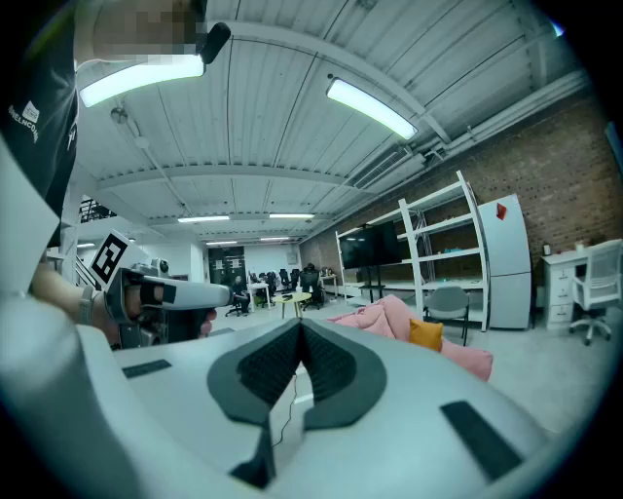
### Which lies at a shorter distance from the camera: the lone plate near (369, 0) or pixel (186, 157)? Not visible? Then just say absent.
absent

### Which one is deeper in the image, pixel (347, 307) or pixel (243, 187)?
pixel (347, 307)

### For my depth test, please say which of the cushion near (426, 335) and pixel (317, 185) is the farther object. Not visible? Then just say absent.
pixel (317, 185)

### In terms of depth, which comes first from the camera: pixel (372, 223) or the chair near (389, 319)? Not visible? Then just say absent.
the chair near (389, 319)

